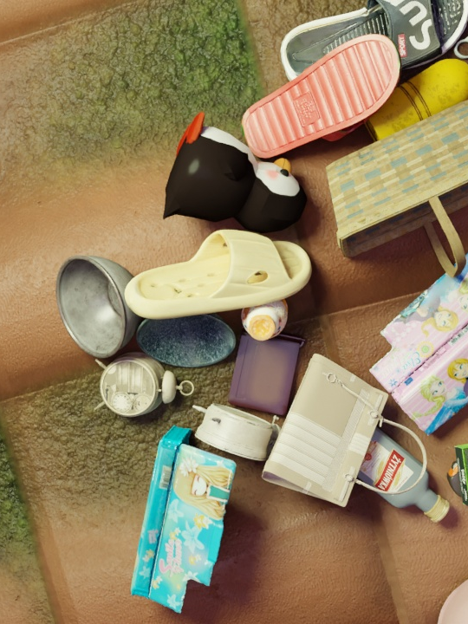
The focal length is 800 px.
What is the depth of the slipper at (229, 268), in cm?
104.6
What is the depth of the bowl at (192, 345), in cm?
110.9
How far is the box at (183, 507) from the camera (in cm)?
109.0
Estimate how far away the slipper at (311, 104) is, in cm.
105.8
